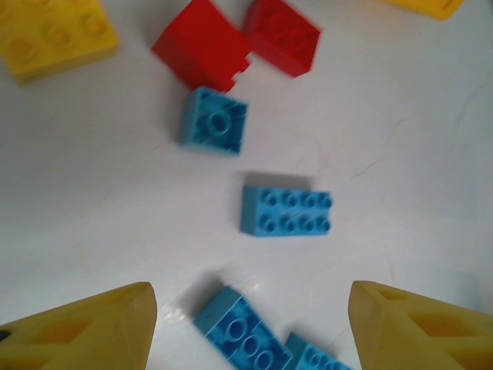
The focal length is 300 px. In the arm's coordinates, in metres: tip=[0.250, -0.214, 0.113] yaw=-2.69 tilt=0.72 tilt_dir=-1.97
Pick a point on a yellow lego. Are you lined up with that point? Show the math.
Yellow lego: at (48, 36)
Spot straight below the gripper: (160, 247)
Offset right in the image ≈ -0.053 m
Offset up in the image ≈ 0.100 m
Image right, in the arm's axes = (cos(yaw), sin(yaw)) = (cos(-2.69), sin(-2.69)) = (-0.900, -0.436)
Image up, in the arm's axes = (-sin(yaw), cos(yaw)) = (0.436, -0.900)
Move = offset right * image right + offset up * image up = -0.053 * (-0.900, -0.436) + 0.100 * (0.436, -0.900) = (0.091, -0.067) m
Target = tip + move = (0.250, -0.214) + (0.091, -0.067) = (0.341, -0.281) m
Length of the move = sqrt(0.091^2 + (-0.067)^2) = 0.113 m
Lined up (within 0.02 m)? 0.113 >= 0.02, so no
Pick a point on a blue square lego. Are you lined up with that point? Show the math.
Blue square lego: at (212, 125)
Spot straight below the gripper: (160, 247)
Offset right in the image ≈ 0.026 m
Offset up in the image ≈ 0.070 m
Image right, in the arm's axes = (cos(yaw), sin(yaw)) = (cos(-2.69), sin(-2.69)) = (-0.900, -0.436)
Image up, in the arm's axes = (-sin(yaw), cos(yaw)) = (0.436, -0.900)
Move = offset right * image right + offset up * image up = 0.026 * (-0.900, -0.436) + 0.070 * (0.436, -0.900) = (0.007, -0.074) m
Target = tip + move = (0.250, -0.214) + (0.007, -0.074) = (0.257, -0.288) m
Length of the move = sqrt(0.007^2 + (-0.074)^2) = 0.074 m
Lined up (within 0.02 m)? 0.074 >= 0.02, so no
